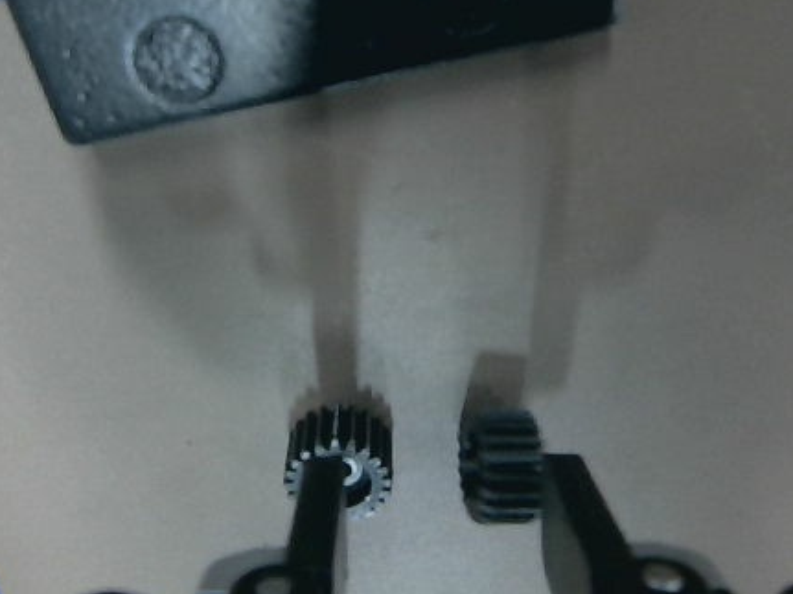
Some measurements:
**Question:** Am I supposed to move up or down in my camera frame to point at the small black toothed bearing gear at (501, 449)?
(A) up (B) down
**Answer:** (A)

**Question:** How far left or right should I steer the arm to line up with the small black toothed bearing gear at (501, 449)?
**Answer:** right 0.01 metres

